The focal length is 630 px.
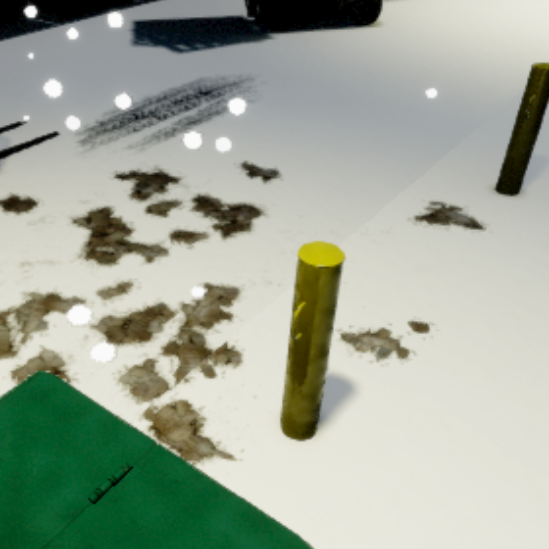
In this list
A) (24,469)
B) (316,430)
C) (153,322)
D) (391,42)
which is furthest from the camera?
(391,42)

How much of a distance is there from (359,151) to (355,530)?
16.4ft

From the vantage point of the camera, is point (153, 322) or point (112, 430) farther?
point (153, 322)

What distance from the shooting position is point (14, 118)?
7.75m

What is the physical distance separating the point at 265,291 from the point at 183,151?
2.82 m

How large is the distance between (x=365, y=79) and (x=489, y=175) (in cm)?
362

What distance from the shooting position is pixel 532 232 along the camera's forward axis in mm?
5686

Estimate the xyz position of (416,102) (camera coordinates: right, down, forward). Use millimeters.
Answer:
(1818, -2287, 8798)

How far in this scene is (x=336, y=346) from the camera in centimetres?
423

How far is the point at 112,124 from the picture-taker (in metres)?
7.72

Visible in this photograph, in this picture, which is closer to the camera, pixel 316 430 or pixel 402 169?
pixel 316 430

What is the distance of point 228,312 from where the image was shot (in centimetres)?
468

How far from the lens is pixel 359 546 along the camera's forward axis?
9.93ft

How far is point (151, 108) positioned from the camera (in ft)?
27.0

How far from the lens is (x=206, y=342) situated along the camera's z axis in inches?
172

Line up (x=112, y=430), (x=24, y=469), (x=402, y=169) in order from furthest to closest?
(x=402, y=169) > (x=112, y=430) > (x=24, y=469)

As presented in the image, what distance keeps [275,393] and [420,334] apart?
3.83ft

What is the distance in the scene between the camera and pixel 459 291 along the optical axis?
4.86 m

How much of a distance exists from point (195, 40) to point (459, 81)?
181 inches

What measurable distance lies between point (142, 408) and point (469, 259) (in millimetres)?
2894

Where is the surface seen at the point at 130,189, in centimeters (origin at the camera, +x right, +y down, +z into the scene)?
(-150, -87, 628)

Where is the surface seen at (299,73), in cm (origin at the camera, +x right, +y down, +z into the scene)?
(30, -305, 973)

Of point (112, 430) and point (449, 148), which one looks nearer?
point (112, 430)
